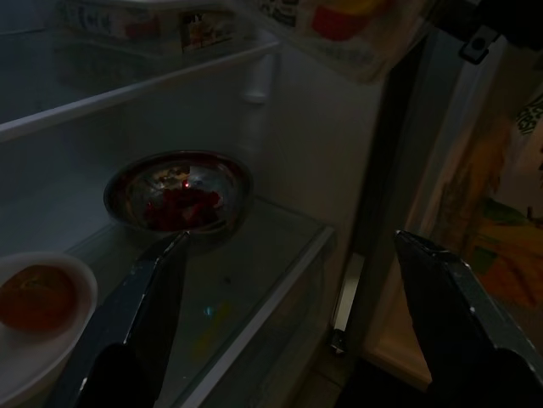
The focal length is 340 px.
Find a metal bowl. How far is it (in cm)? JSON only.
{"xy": [209, 172], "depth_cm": 47.0}
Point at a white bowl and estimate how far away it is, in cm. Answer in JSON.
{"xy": [32, 357], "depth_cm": 28.5}
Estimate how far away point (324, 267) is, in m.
0.520
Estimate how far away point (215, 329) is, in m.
0.353
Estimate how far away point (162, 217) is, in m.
0.433
